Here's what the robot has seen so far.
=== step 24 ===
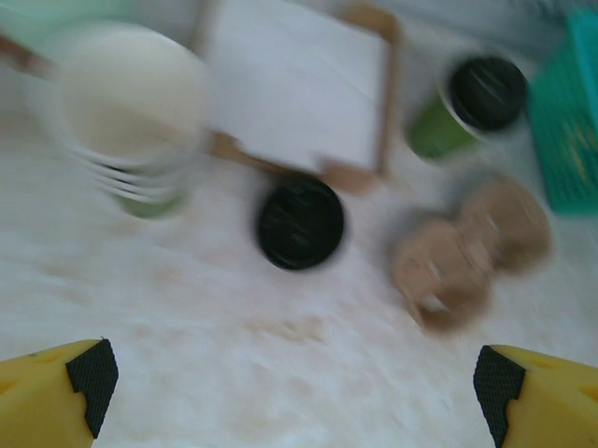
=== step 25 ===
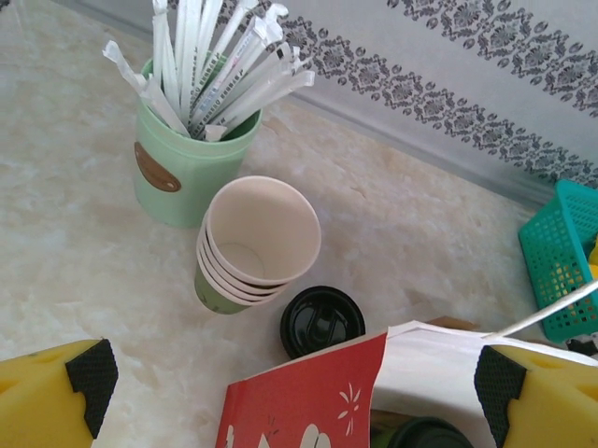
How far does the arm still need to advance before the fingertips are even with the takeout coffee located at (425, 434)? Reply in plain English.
Moving straight along its axis, the tool tip reaches the level of the takeout coffee located at (425, 434) after 11.5 centimetres.
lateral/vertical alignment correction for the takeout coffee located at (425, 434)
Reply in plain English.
The sideways and vertical offset from the gripper's axis to the takeout coffee located at (425, 434) is 10.2 centimetres right and 19.7 centimetres down.
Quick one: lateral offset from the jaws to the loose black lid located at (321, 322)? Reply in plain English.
The lateral shift required before the jaws line up with the loose black lid located at (321, 322) is 2.9 centimetres right.
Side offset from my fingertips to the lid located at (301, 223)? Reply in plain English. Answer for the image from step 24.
Measured sideways from the fingers, the position of the lid located at (301, 223) is 0.6 centimetres right.
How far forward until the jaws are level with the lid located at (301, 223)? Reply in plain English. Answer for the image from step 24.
Only counting the approach direction, the lid located at (301, 223) is forward of the fingertip plane by 25.6 centimetres.
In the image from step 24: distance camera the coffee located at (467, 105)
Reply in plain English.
From where the picture was taken, the coffee located at (467, 105) is about 33.4 centimetres away.
